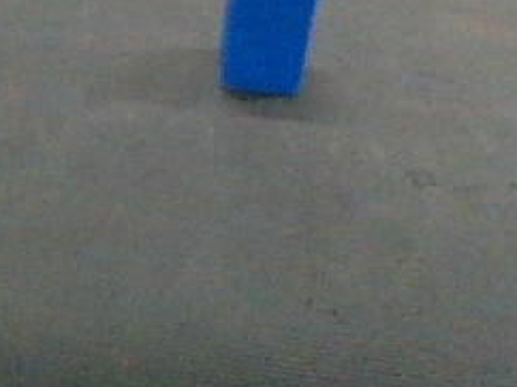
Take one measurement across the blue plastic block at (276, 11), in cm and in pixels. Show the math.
True size ≈ 4.8 cm
Edge pixels: (227, 5), (313, 17)
Size in pixels = √((313 - 227)² + (17 - 5)²) = 87 px
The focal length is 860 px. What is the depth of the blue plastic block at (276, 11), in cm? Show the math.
Distance = focal length · true size / size in pixels = 860 · 4.8 / 87 = 47.4 cm
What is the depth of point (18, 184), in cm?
41.9
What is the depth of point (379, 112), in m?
0.490
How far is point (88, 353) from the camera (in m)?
0.348
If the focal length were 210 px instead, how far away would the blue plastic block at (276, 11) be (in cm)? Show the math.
Distance = focal length · true size / size in pixels = 210 · 4.8 / 87 = 11.6 cm
